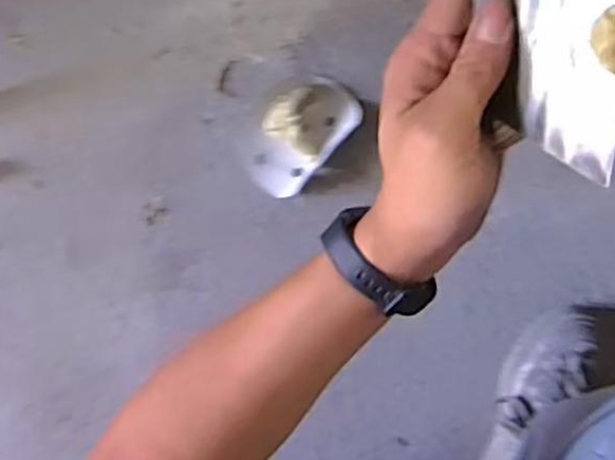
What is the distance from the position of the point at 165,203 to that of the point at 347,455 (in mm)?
311

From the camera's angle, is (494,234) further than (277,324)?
Yes

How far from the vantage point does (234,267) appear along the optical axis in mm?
662

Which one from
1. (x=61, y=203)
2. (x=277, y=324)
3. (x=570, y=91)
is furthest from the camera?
(x=61, y=203)

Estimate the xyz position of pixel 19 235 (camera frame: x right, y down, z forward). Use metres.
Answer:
(-0.274, 0.006, 0.647)

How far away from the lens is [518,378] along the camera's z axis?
65.7cm

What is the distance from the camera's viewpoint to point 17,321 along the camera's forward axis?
0.657 metres

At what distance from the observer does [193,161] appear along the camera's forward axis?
0.652 metres

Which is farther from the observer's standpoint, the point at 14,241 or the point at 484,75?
the point at 14,241

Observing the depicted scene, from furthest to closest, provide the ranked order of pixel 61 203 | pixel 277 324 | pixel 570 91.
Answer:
pixel 61 203, pixel 277 324, pixel 570 91

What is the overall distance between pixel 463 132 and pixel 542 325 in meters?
0.444

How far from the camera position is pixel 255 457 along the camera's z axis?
1.304 feet

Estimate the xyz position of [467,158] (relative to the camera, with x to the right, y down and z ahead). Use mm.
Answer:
(68, -30, 294)

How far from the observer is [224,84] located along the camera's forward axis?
25.35 inches

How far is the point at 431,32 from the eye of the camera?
31.1 centimetres

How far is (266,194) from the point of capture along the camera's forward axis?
25.75 inches

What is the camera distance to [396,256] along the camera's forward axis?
33.9cm

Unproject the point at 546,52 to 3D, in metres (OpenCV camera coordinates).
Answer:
(0.099, -0.074, 0.288)

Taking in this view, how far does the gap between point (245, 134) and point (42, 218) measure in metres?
0.209

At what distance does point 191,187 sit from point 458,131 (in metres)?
0.406

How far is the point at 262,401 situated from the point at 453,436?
0.385 metres

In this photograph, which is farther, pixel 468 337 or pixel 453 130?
pixel 468 337

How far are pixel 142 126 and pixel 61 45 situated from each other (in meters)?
0.104
